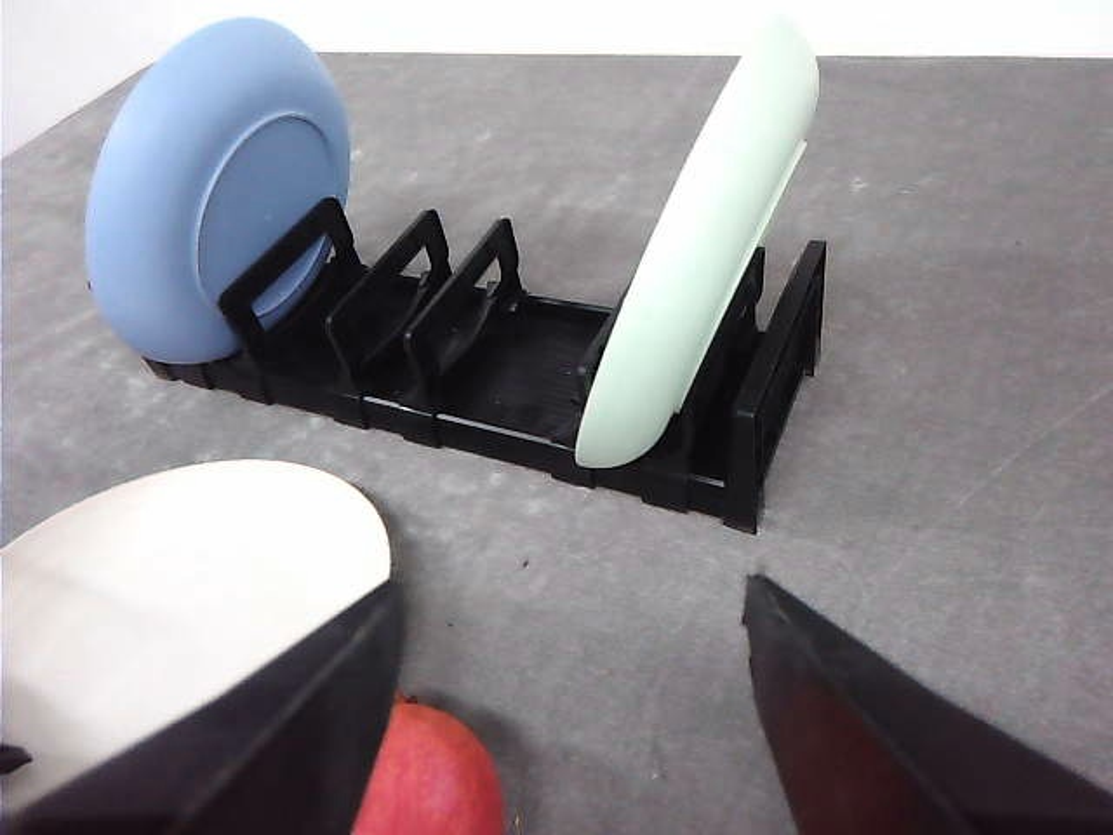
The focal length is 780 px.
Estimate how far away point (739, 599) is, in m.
0.337
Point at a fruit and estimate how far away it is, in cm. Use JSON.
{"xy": [435, 778], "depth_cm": 24.4}
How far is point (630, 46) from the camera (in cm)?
72.6
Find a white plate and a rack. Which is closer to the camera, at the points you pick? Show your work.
White plate: pixel (748, 148), depth: about 24.9 cm
Rack: pixel (442, 357), depth: about 43.0 cm
Depths: 24.9 < 43.0
Closer: white plate
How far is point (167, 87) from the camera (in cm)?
35.3
